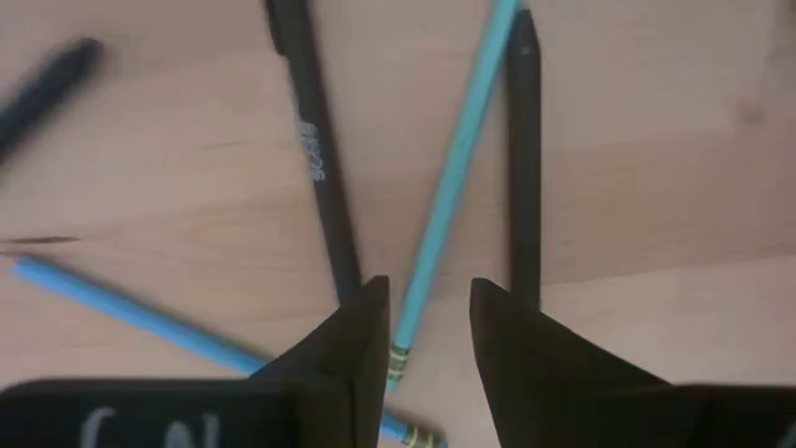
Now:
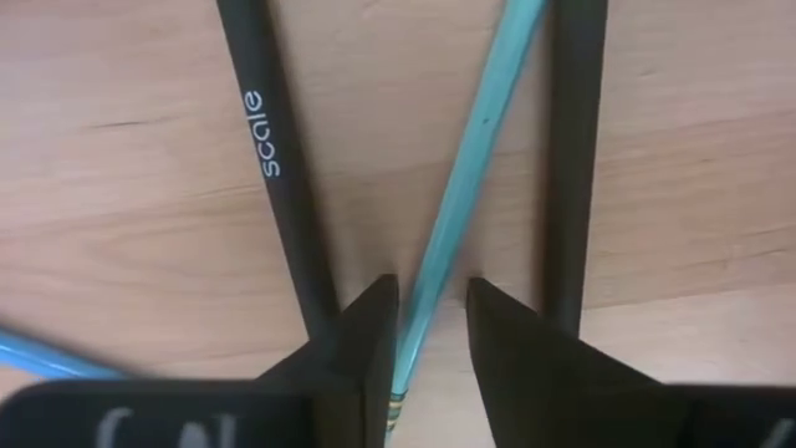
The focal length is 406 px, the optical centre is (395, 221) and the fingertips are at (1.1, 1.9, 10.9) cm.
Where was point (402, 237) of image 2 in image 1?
[405, 225]
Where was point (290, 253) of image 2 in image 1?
[328, 238]
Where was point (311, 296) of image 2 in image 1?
[342, 272]
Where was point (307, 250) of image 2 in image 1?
[340, 234]
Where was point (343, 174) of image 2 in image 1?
[365, 179]
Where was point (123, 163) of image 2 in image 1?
[218, 171]
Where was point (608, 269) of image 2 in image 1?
[559, 253]
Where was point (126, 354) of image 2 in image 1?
[206, 317]
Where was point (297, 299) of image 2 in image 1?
[332, 274]
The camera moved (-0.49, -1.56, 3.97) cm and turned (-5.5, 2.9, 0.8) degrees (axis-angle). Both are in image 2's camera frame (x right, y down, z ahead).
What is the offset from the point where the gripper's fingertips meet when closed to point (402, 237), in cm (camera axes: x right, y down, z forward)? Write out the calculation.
Match in image 1: (405, 225)
Lens distortion: small
With the camera's turn undone = (405, 225) rotated by (5.5, -2.9, -0.8) degrees = (384, 186)
Shift in y = 186 - 237 = -51 px
Pixels from centre = 186 - 221 = -35 px
Depth = (focal length × move down - pixels from centre × move ahead) / shift = (406 × (-1.56) - (-35) × 3.97) / (-51) = (-633.36 - (-138.95)) / (-51) = -494.41 / (-51) = 9.7 cm
Right of the camera = (x - centre x) × depth / focal length = (402 - 395) × 9.7 / 406 = 0.2 cm
Down from the camera = (y - centre y) × depth / focal length = (237 - 221) × 9.7 / 406 = 0.4 cm
From the fingertips = (right, down, depth) - fingertips = (0.2, 0.4, 9.7) - (1.1, 1.9, 10.9) = (-0.9, -1.5, -1.2) cm
Between the fingers? no
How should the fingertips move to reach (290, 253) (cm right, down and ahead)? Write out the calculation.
Match in image 1: (328, 238)
Lens distortion: small
With the camera's turn undone = (328, 238) rotated by (5.5, -2.9, -0.8) degrees = (307, 200)
Shift in y = 200 - 253 = -53 px
Pixels from centre = 200 - 221 = -21 px
Depth = (focal length × move down - pixels from centre × move ahead) / shift = (406 × (-1.56) - (-21) × 3.97) / (-53) = (-633.36 - (-83.37)) / (-53) = -549.99 / (-53) = 10.4 cm
Right of the camera = (x - centre x) × depth / focal length = (290 - 395) × 10.4 / 406 = -2.7 cm
Down from the camera = (y - centre y) × depth / focal length = (253 - 221) × 10.4 / 406 = 0.8 cm
From the fingertips = (right, down, depth) - fingertips = (-2.7, 0.8, 10.4) - (1.1, 1.9, 10.9) = (-3.8, -1.1, -0.5) cm
Between the fingers? maybe
